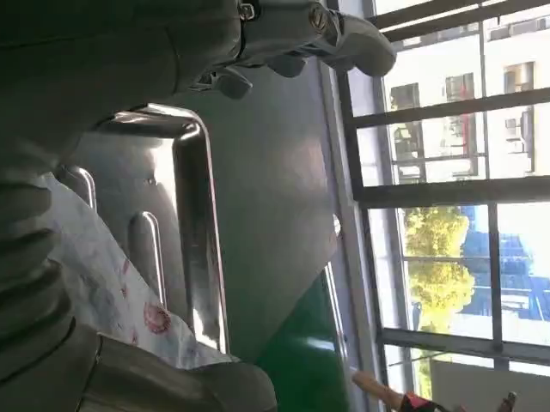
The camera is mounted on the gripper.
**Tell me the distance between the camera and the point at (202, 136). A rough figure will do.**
The camera is 0.25 metres from the point at (202, 136).

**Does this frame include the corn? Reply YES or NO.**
NO.

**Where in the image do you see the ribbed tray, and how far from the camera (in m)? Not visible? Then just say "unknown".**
(198, 223), 0.24 metres

